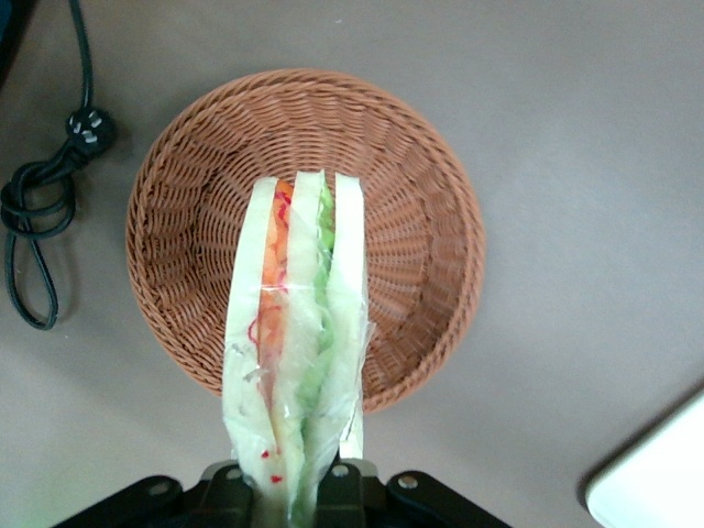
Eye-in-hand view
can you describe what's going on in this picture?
a black gripper at the bottom is holding a sandwich in clear wrapping over a round woven basket on a plain grey surface. a dark cable lies looped up on the left, and part of a white object with a rounded corner shows at the lower right.
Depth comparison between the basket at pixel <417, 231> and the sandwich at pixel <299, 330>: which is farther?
basket
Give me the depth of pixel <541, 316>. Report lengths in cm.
40.5
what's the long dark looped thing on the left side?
it's a black cable, bundled into loops.
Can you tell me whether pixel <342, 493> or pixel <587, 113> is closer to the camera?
pixel <342, 493>
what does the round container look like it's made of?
it looks like woven wicker or a similar woven material.
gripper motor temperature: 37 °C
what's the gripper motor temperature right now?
the gripper motor is at 37 °c.
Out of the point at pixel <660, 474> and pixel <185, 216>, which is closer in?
pixel <185, 216>
